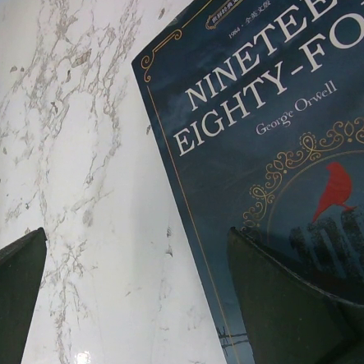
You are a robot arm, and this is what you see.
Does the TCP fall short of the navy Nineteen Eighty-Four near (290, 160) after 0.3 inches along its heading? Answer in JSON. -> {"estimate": true}
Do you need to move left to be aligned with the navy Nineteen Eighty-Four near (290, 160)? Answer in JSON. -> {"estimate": false}
